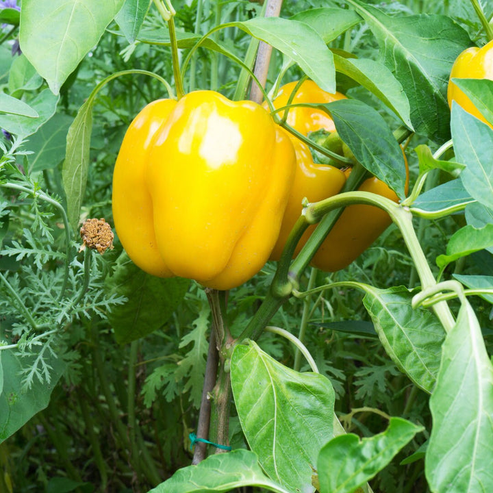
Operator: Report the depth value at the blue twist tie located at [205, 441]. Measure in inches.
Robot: 21.2
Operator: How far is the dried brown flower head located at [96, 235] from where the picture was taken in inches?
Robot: 19.3
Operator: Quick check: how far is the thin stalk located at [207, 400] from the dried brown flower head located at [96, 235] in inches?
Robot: 5.0
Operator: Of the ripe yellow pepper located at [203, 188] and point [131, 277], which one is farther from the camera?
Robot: point [131, 277]
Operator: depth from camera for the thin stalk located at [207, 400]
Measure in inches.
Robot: 21.8
